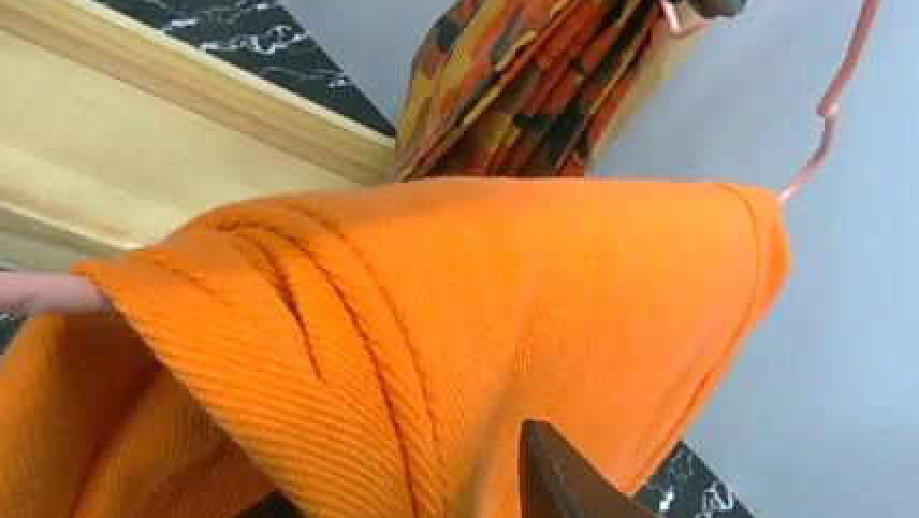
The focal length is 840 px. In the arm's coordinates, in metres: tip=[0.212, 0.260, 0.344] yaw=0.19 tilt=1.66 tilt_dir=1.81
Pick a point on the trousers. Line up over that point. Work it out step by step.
Trousers: at (469, 297)
Going straight down, the gripper lands at: (445, 439)
Error right in the picture ≈ -0.008 m, after correcting for the viewing angle (in raw pixels, the point is right of the landing spot)
Error up in the picture ≈ 0.011 m
Picture right, in the arm's axes = (cos(yaw), sin(yaw)) = (cos(0.19), sin(0.19)) = (0.982, 0.189)
Picture up, in the arm's axes = (-sin(yaw), cos(yaw)) = (-0.189, 0.982)
Move = error right × picture right + error up × picture up = -0.008 × (0.982, 0.189) + 0.011 × (-0.189, 0.982) = (-0.010, 0.009) m
New position = tip + move = (0.212, 0.260) + (-0.010, 0.009) = (0.202, 0.269) m
Length of the move = √((-0.010)² + 0.009²) = 0.013 m
Lined up already (within 0.02 m)? 0.013 < 0.02, so yes
